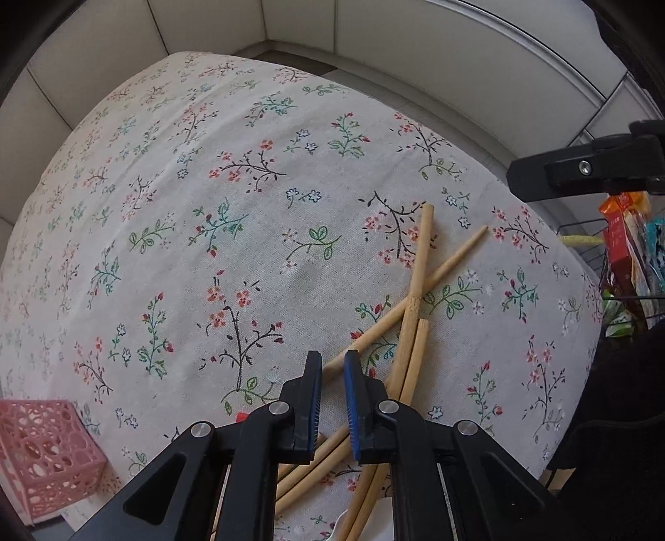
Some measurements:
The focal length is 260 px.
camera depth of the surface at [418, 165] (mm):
171
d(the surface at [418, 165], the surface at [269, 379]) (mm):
180
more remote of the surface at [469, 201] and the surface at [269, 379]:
surface at [469, 201]
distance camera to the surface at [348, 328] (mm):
143
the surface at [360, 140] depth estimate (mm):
174
